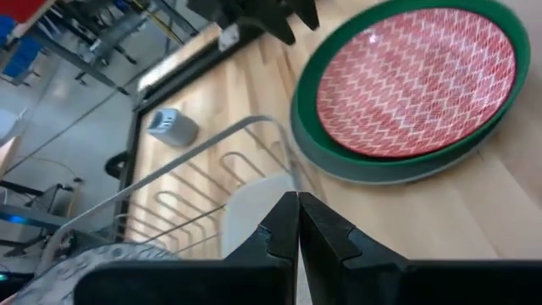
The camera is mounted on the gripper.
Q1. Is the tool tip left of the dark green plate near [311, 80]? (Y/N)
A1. Y.

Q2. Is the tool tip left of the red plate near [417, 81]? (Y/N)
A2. Y.

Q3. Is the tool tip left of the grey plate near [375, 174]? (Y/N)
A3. Y.

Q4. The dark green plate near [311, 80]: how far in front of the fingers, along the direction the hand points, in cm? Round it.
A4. Approximately 31 cm.

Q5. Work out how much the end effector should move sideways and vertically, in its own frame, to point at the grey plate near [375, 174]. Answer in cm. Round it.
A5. Go 10 cm right and 6 cm down.

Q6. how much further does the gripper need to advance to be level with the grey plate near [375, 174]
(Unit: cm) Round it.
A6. Approximately 17 cm.

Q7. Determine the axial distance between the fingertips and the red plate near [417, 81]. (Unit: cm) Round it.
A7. 23 cm more.

